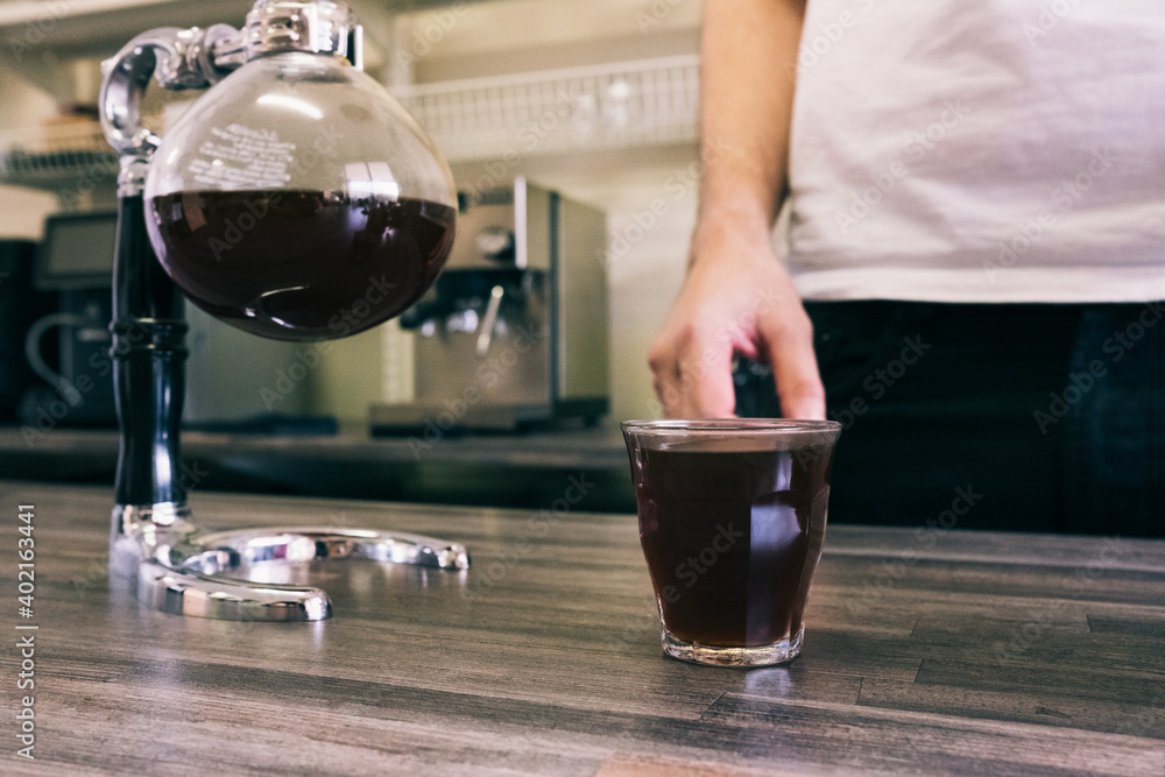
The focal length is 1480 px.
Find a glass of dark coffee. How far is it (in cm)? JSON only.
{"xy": [732, 530], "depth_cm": 50.0}
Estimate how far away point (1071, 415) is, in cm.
80.7
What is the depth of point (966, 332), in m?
0.83
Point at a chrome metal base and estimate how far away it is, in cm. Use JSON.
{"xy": [249, 562], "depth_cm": 65.4}
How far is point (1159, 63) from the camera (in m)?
0.77
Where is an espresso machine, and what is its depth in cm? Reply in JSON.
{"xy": [512, 319], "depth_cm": 168.8}
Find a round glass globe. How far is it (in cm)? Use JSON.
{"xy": [301, 200], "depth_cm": 54.9}
